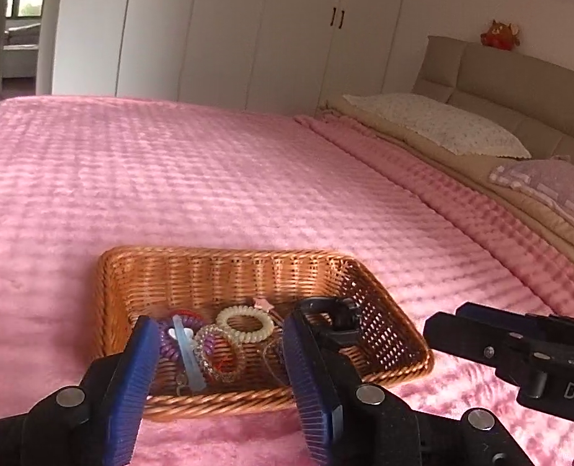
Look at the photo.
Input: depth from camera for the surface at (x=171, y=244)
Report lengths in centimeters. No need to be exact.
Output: ~48 centimeters.
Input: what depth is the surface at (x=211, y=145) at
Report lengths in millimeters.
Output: ~907 millimeters.
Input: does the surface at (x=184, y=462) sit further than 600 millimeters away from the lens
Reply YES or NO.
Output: NO.
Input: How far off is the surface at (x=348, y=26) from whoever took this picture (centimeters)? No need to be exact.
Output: ~217 centimeters.
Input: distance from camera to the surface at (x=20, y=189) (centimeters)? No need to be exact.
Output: ~49 centimeters.
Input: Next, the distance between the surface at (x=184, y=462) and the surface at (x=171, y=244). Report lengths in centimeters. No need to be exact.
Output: ~30 centimeters.
